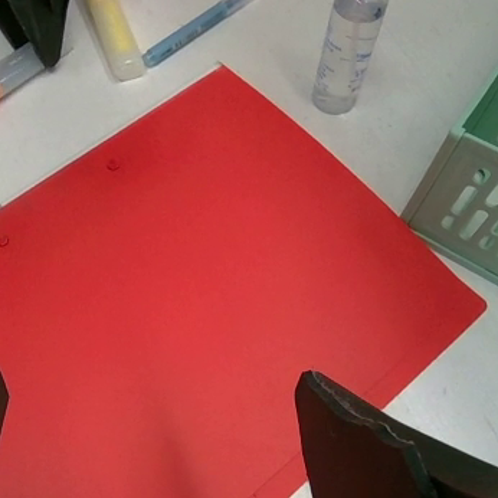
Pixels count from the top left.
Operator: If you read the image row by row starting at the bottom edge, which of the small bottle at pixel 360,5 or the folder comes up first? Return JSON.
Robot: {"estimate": "the folder"}
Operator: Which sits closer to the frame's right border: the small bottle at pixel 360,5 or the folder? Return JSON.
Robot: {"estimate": "the small bottle"}
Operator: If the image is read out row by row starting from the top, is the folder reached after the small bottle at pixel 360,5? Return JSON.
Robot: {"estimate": "yes"}
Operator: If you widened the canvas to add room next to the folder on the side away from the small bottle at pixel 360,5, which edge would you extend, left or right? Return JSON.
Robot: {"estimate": "left"}
